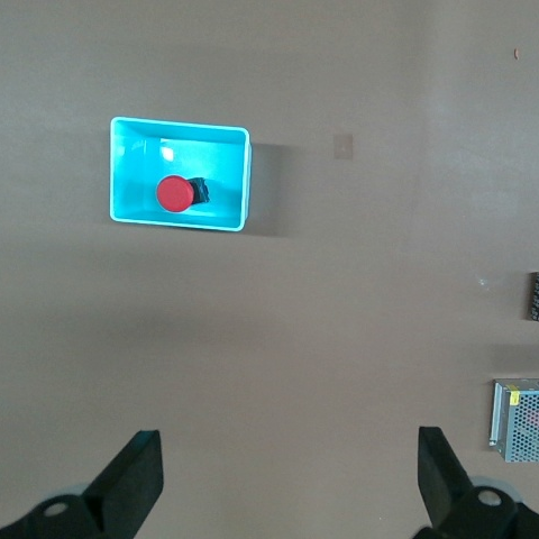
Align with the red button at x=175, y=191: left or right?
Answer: left
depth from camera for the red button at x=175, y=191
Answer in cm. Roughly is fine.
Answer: about 46 cm
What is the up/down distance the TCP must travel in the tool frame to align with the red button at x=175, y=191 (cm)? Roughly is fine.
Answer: up: 12 cm
